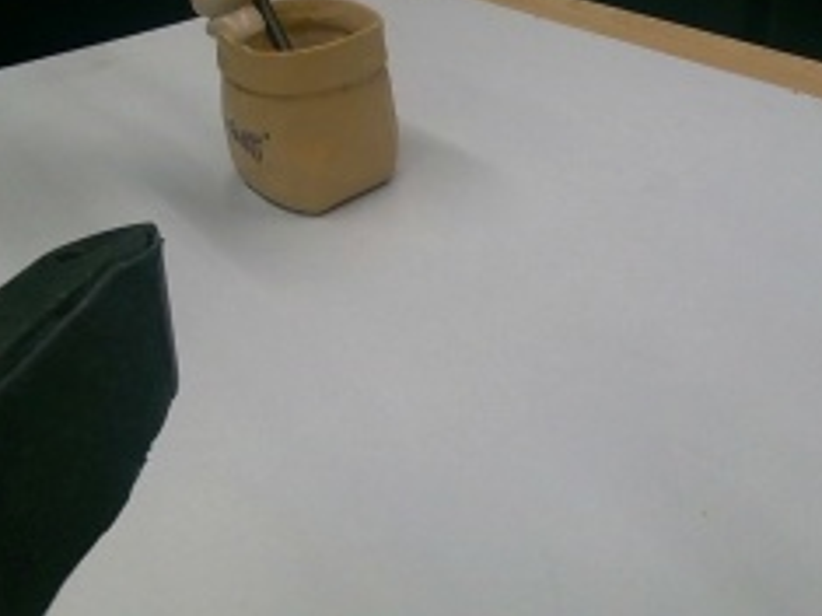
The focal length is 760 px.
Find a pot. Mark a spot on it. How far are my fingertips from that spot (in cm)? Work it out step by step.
Where the fingertips would meet: pixel (527, 243), depth ~ 11.2 cm
Pot: pixel (309, 103), depth ~ 31.6 cm
Ahead = object depth - fingertip depth = 31.6 - 11.2 = 20.4 cm
Right of the fingertips ~ -7.4 cm
Down from the fingertips ~ -4.6 cm
Distance = sqrt(ahead**2 + right**2 + down**2) = sqrt(20.4**2 + (-7.4)**2 + (-4.6)**2) = 22.2 cm
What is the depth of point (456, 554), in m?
0.199
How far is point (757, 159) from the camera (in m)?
0.370
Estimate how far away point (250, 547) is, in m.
0.203
